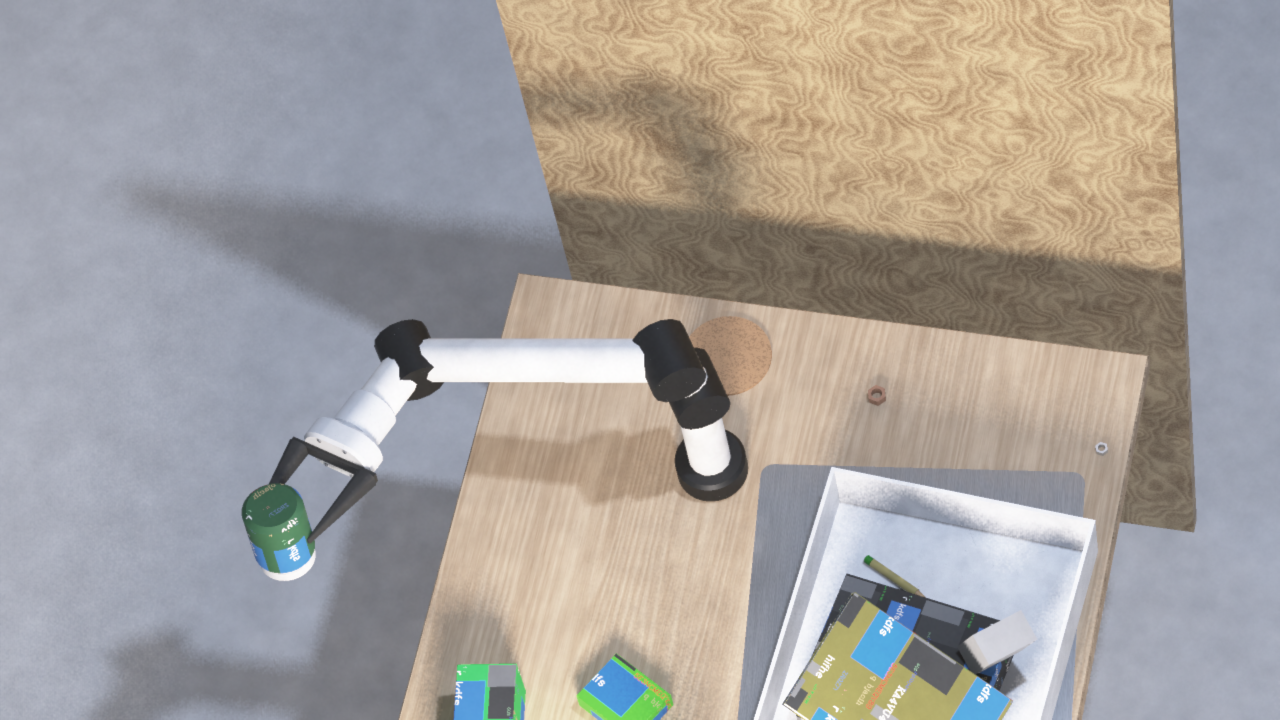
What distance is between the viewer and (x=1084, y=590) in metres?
5.063

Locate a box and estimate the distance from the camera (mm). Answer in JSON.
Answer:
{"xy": [623, 694], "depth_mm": 5062}

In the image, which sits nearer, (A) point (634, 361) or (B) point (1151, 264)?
(A) point (634, 361)

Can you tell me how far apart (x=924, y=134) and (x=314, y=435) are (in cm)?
78.0

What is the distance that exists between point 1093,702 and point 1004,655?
90.3cm

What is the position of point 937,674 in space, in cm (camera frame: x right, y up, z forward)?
(31.8, -33.6, 492.9)

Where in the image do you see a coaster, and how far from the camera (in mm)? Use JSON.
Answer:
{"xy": [735, 351], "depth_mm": 5285}

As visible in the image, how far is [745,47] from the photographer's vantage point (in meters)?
5.129

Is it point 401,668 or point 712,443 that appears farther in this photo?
point 401,668

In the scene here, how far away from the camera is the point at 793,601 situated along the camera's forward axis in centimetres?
503.9

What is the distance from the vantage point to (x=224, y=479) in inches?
241.67

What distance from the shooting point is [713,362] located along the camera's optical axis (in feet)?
17.327

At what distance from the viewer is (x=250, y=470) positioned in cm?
614.0

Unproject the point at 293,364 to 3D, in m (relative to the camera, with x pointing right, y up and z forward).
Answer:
(-0.467, -0.006, 6.213)

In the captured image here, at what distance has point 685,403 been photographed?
5.012 m

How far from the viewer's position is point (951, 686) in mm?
4931

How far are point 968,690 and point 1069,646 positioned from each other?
6.31 inches

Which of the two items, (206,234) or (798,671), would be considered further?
(206,234)

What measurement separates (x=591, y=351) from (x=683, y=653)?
36.9 centimetres
